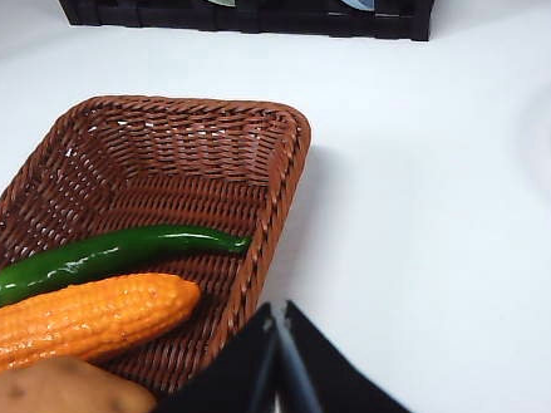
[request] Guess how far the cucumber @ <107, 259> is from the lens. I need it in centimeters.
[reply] 36.5 centimetres.
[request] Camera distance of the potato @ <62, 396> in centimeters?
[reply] 26.9 centimetres.
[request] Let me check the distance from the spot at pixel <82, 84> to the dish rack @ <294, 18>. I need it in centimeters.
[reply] 22.7 centimetres.
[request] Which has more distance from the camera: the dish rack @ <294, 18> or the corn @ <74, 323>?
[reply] The dish rack.
